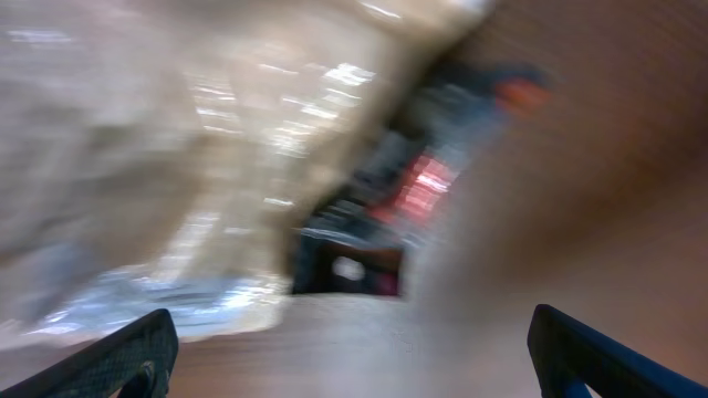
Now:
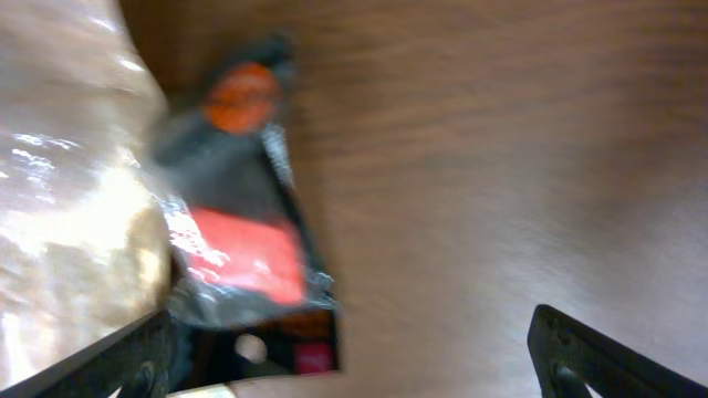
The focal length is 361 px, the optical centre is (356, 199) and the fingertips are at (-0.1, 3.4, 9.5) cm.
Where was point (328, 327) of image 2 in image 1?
[396, 265]
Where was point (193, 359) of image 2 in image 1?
[316, 269]
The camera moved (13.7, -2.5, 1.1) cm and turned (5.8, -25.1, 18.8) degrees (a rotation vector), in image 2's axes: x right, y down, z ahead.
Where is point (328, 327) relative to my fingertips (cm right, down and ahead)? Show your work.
Same point in image 1: (396, 265)
Lens distortion: small
Without the rotation = (396, 265) rotated by (-5.8, 25.1, -18.8) degrees = (609, 269)
Parallax in x = 609 - 328 = 281 px
Pixels from centre = 609 - 356 = 253 px
Depth = (focal length × move right - pixels from centre × move ahead) / parallax = (361 × 13.7 - 253 × 1.1) / 281 = (4945.7 - 278.3) / 281 = 4667.4 / 281 = 16.6 cm
Right of the camera = (x - centre x) × depth / focal length = (328 - 356) × 16.6 / 361 = -1.3 cm
Down from the camera = (y - centre y) × depth / focal length = (327 - 199) × 16.6 / 361 = 5.9 cm
From the fingertips = (right, down, depth) - fingertips = (-1.3, 5.9, 16.6) - (-0.1, 3.4, 9.5) = (-1.2, 2.5, 7.1) cm
Is that point where the fingertips would close? no
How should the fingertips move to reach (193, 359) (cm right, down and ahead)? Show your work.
Same point in image 1: (316, 269)
Lens distortion: small
Without the rotation = (316, 269) rotated by (-5.8, 25.1, -18.8) degrees = (512, 296)
Parallax in x = 512 - 193 = 319 px
Pixels from centre = 512 - 356 = 156 px
Depth = (focal length × move right - pixels from centre × move ahead) / parallax = (361 × 13.7 - 156 × 1.1) / 319 = (4945.7 - 171.6) / 319 = 4774.1 / 319 = 15.0 cm
Right of the camera ≈ -6.9 cm
Down from the camera ≈ 6.8 cm
From the fingertips = (right, down, depth) - fingertips = (-6.9, 6.8, 15.0) - (-0.1, 3.4, 9.5) = (-6.8, 3.4, 5.5) cm
Is that point where the fingertips would close? no
